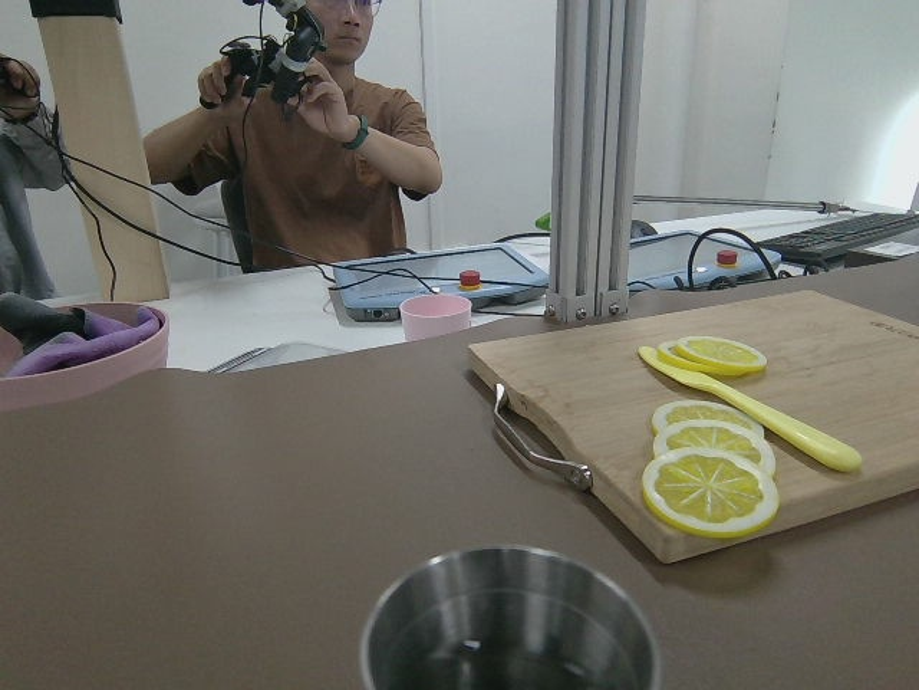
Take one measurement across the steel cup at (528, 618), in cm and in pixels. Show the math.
Physical size ≈ 9.9 cm
Edges: (368, 618), (644, 618)
Apparent size = 644 - 368 = 276 px
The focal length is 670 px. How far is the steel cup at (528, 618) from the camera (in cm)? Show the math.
Distance = focal length · physical size / apparent size = 670 · 9.9 / 276 = 24.0 cm
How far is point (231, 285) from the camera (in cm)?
109.8
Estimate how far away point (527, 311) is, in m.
0.927
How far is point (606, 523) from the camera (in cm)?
31.6
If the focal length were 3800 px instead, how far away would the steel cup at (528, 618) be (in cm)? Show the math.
Distance = focal length · physical size / apparent size = 3800 · 9.9 / 276 = 136.3 cm
